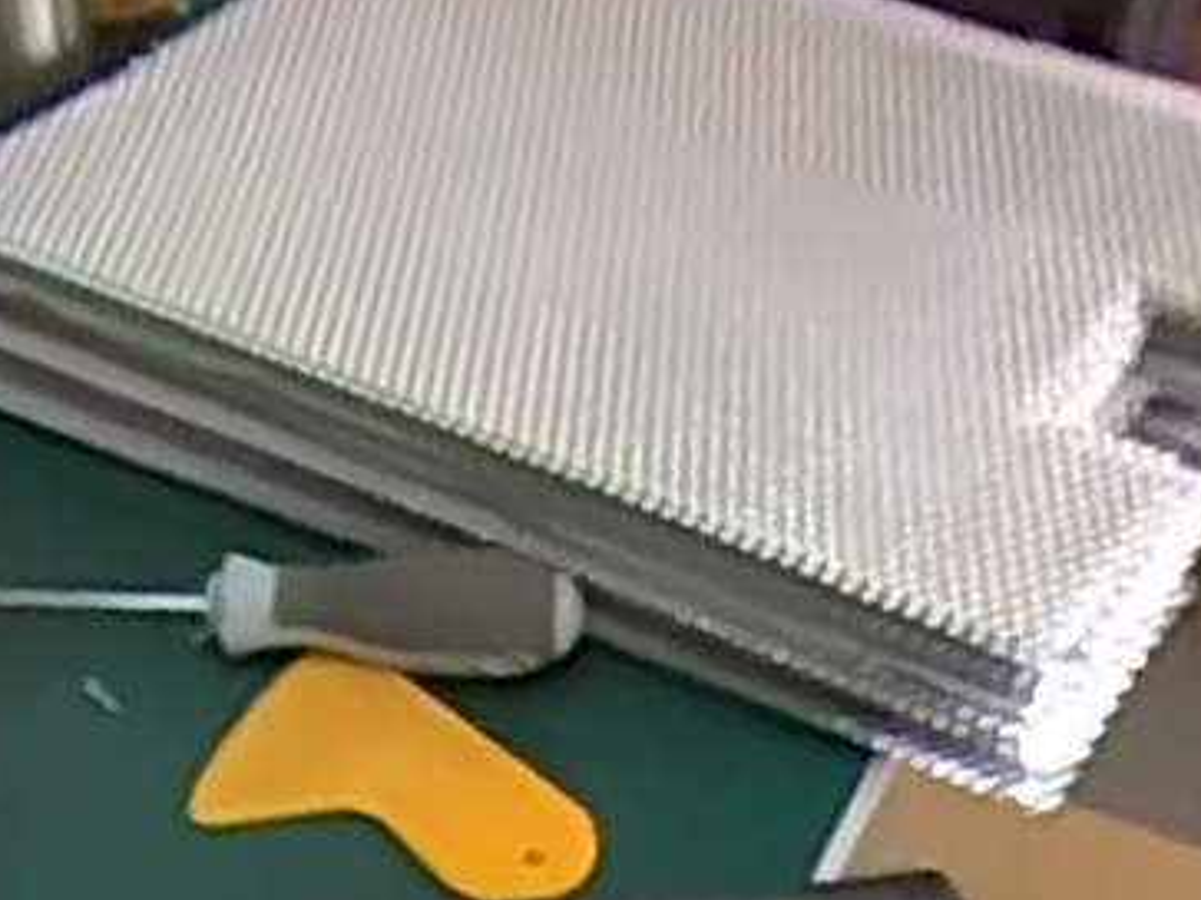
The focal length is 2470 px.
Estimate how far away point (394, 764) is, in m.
0.565
